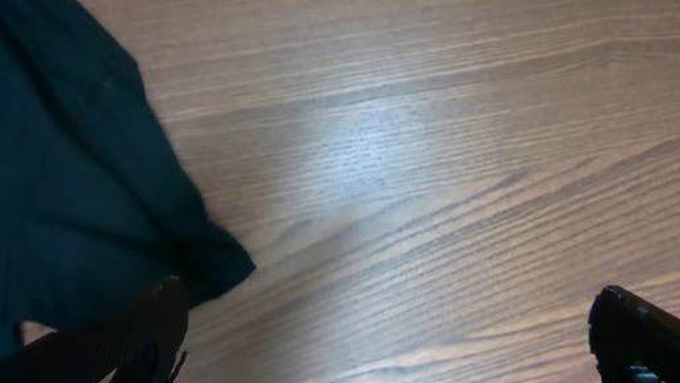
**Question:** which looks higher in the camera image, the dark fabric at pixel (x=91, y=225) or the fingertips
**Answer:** The dark fabric at pixel (x=91, y=225)

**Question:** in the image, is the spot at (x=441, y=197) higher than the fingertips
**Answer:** Yes

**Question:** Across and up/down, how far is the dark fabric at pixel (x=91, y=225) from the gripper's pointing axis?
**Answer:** Left by 20.2 centimetres, down by 9.9 centimetres

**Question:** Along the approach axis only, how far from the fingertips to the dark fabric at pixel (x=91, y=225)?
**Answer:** 16.2 centimetres

